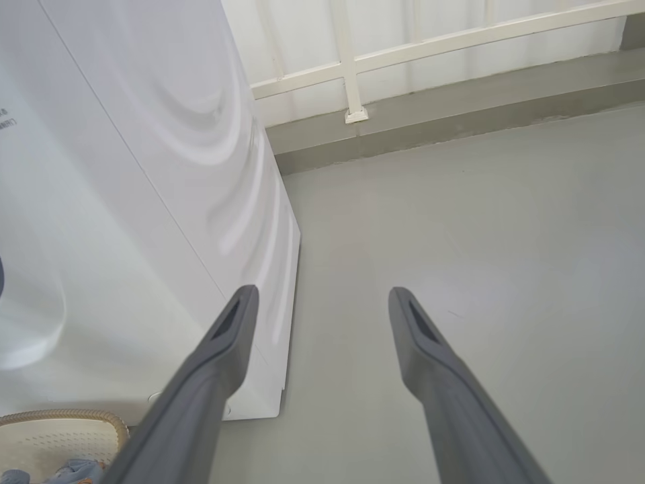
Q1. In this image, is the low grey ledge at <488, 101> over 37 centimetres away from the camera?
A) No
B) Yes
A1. B

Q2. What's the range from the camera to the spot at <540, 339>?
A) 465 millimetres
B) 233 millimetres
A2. A

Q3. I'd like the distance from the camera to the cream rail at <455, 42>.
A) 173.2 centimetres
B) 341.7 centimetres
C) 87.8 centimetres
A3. C

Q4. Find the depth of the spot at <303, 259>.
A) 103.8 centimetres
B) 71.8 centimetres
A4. B

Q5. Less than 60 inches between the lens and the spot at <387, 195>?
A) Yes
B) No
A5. A

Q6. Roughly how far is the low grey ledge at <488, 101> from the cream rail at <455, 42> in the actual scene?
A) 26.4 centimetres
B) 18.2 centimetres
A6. B

